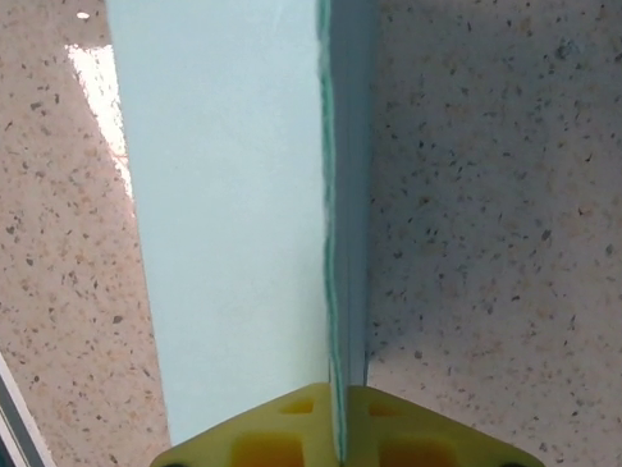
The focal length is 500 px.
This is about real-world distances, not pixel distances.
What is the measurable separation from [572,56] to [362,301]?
0.417 ft

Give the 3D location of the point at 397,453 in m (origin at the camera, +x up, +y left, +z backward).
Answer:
(-0.031, -0.012, -0.071)

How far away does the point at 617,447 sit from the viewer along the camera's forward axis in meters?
0.21

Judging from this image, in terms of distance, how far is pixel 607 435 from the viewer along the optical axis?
0.704ft

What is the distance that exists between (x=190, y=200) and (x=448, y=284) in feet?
0.47

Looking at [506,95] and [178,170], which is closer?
[178,170]

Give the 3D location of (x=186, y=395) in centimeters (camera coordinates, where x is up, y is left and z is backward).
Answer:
(-3.6, 2.8, -11.4)

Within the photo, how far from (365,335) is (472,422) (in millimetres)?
64

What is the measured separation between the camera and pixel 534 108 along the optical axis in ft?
0.63

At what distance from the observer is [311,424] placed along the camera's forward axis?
0.07 meters

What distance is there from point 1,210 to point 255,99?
0.642 feet

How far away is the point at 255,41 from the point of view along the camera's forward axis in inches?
3.22

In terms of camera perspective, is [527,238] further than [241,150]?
Yes

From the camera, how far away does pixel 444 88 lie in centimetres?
19.4

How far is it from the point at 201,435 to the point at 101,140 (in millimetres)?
178

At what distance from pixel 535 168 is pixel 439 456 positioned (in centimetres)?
15.6

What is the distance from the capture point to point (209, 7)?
0.265 feet

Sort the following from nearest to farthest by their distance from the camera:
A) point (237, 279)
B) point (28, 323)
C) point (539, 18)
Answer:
point (237, 279) < point (539, 18) < point (28, 323)

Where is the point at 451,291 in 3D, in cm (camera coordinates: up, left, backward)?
(-2.4, -6.0, -21.1)

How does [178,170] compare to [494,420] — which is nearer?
[178,170]

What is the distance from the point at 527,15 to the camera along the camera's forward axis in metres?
0.18

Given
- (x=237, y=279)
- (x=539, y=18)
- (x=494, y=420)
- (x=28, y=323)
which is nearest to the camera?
(x=237, y=279)

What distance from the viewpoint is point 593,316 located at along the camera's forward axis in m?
0.20
